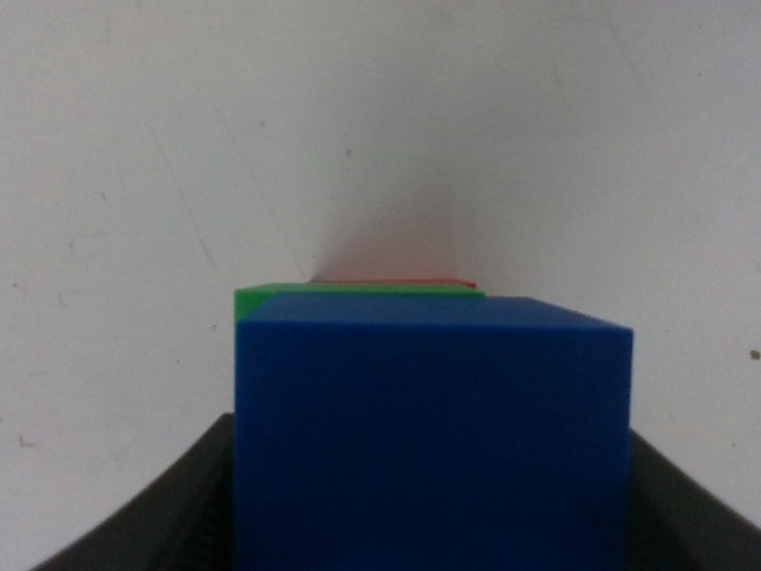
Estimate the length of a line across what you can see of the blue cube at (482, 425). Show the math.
Real span: about 5.4 cm
Opposite edges: (235, 425), (628, 425)
Span in pixels = 628 - 235 = 393 px
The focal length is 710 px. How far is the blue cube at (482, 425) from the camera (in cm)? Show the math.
Distance from the camera = focal length * real span / span in pixels = 710 * 5.4 / 393 = 9.8 cm
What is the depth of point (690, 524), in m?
0.08
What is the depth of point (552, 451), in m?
0.10
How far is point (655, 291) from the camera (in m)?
0.24
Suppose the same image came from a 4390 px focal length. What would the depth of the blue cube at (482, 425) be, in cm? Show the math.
Distance from the camera = focal length * real span / span in pixels = 4390 * 5.4 / 393 = 60.3 cm
